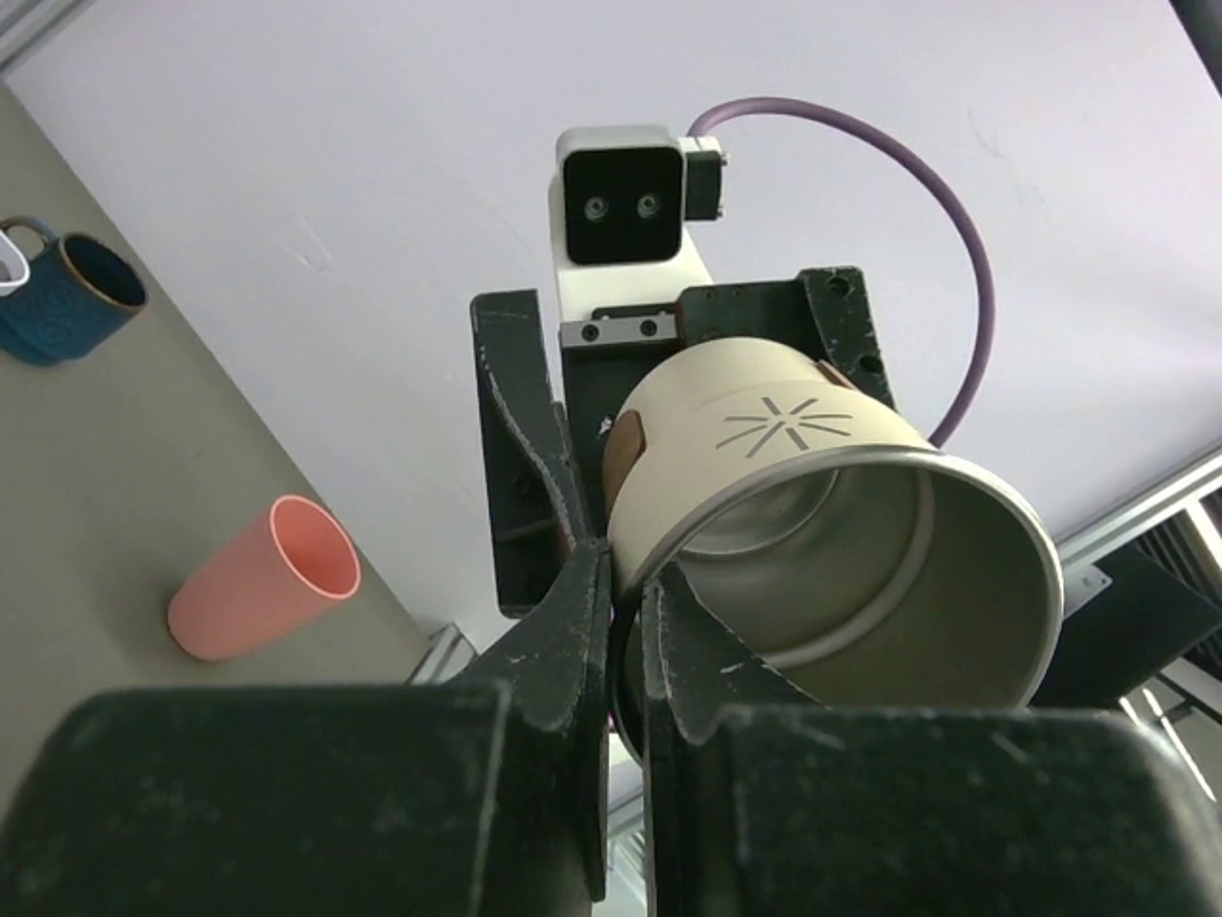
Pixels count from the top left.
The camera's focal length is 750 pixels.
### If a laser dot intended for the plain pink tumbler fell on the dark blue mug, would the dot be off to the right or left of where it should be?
Left.

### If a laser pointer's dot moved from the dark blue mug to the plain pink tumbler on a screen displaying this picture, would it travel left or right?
Right.

